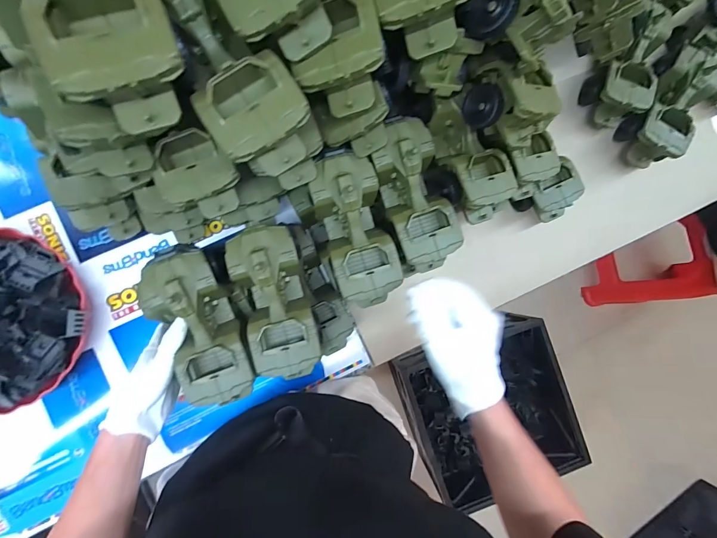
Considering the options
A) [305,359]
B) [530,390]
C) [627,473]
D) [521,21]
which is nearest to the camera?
[521,21]

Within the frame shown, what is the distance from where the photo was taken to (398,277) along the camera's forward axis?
0.409 meters

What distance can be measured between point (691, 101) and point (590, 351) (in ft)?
3.566

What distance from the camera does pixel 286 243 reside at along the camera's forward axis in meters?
0.399

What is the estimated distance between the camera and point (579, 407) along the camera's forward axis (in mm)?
1358

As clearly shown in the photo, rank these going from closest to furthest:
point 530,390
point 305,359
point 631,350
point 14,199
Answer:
point 305,359 < point 14,199 < point 530,390 < point 631,350

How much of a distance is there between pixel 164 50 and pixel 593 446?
1.698 meters

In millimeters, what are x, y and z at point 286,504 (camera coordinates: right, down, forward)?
(-57, 186, 270)

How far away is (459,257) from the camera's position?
785 millimetres

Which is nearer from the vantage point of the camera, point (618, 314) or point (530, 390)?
point (530, 390)

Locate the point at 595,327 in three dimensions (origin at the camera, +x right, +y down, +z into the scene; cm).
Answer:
(92.4, 22.9, 133.1)

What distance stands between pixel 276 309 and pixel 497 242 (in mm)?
523

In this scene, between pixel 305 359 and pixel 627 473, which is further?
pixel 627 473

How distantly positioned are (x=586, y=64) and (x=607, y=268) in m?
0.821

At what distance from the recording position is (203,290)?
382 millimetres

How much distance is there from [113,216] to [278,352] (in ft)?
0.863

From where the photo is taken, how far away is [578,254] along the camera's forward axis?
1.989ft

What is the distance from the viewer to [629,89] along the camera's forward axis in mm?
506

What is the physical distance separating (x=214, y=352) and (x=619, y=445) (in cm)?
155.2

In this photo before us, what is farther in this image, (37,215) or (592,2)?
(37,215)

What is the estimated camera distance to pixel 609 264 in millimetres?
1137

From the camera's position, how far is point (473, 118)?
38.8 cm

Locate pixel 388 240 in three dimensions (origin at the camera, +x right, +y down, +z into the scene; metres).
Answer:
(0.036, -0.035, 0.412)
